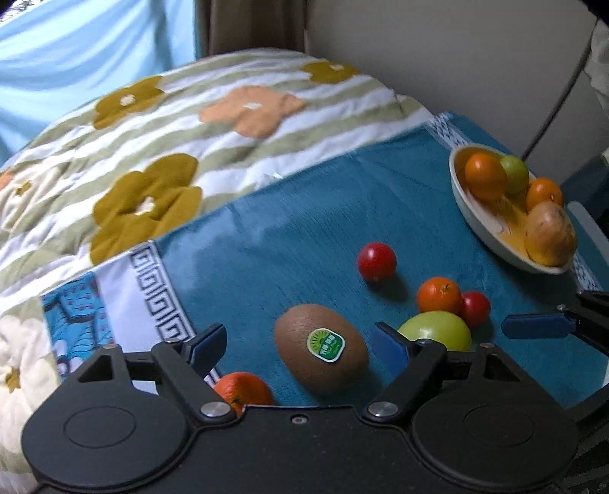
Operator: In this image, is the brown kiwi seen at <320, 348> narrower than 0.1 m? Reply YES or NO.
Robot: YES.
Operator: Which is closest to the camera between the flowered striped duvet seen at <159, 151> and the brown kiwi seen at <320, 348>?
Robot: brown kiwi
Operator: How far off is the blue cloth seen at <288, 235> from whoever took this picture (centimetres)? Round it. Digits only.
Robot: 25
